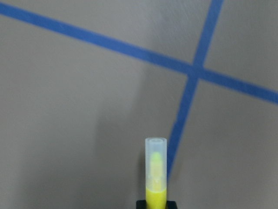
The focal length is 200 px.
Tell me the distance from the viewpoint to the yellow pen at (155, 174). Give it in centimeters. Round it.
Approximately 15 centimeters.
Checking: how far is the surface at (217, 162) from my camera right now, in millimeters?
Approximately 197 millimeters.
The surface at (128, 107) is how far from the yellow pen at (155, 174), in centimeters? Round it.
Approximately 7 centimeters.
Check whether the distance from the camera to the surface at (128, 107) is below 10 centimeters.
No.
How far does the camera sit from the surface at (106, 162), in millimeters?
Approximately 199 millimeters.
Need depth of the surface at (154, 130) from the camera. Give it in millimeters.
Approximately 198 millimeters.
